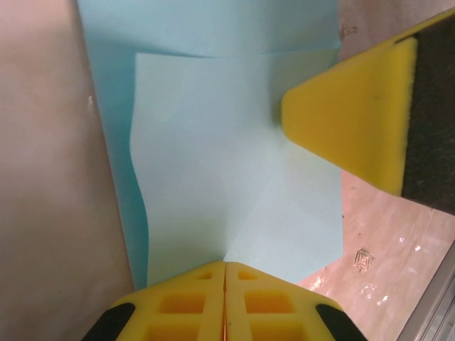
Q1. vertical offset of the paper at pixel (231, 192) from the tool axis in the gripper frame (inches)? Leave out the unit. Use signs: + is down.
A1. -1.0

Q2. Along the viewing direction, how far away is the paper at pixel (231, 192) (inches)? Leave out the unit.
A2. 3.6

